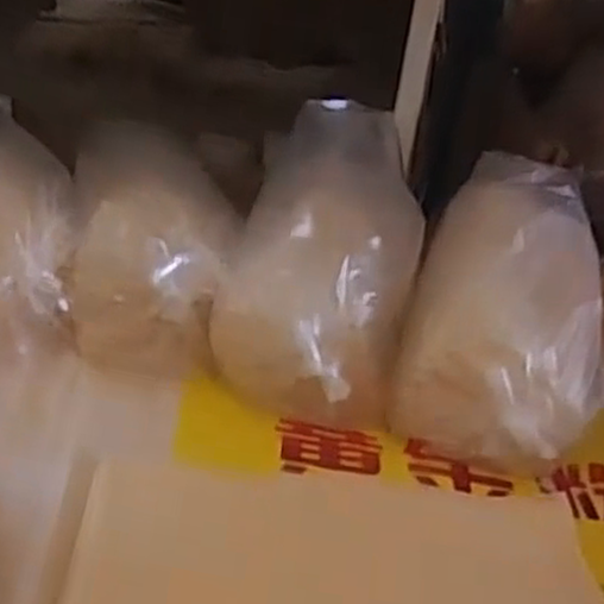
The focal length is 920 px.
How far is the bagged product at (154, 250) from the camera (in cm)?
79.8
